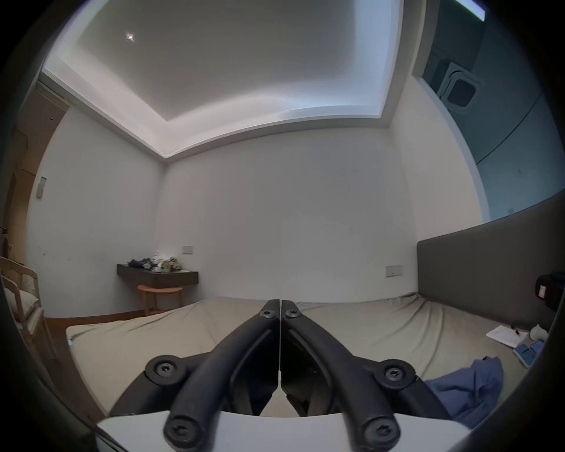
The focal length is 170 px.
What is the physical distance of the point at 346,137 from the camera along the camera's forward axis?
1623mm

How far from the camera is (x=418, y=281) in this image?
1134 mm

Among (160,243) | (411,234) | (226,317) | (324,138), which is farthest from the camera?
(160,243)

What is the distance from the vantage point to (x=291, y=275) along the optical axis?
147.4cm

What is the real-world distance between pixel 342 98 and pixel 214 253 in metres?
2.367

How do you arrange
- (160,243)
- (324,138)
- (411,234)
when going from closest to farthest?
1. (411,234)
2. (324,138)
3. (160,243)

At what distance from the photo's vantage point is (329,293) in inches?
53.92

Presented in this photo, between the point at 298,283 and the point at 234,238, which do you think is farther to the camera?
the point at 234,238

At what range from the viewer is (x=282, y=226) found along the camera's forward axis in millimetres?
1579

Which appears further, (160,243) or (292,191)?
(160,243)

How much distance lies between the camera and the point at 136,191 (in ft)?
5.498

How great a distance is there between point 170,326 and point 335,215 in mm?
1519

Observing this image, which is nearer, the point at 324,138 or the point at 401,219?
the point at 401,219

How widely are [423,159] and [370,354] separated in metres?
1.489

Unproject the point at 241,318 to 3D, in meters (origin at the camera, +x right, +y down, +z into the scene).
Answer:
(-0.274, 0.614, 0.989)

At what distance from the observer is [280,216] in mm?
1601

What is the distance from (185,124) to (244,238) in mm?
1879

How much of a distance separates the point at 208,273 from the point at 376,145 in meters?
2.330

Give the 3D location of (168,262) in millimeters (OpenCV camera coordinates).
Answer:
(-1156, 361, 1411)

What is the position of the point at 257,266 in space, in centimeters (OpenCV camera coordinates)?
(-24.3, 37.8, 155.8)

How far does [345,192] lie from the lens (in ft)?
4.947

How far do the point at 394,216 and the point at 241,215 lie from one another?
1.521 m

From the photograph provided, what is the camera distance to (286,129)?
174.0 centimetres
